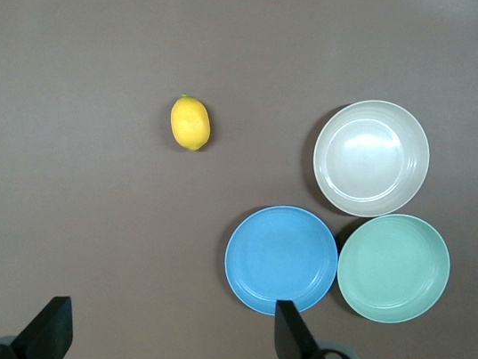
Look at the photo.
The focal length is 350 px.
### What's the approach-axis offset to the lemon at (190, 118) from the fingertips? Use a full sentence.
The approach-axis offset between the TCP and the lemon at (190, 118) is 38.8 cm.

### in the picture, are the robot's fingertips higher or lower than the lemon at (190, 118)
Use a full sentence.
In the picture, the robot's fingertips appear lower than the lemon at (190, 118).

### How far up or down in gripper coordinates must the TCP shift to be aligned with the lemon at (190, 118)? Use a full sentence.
The up/down move of the end effector in its own frame that lines it up with the lemon at (190, 118) is 13.5 cm up.

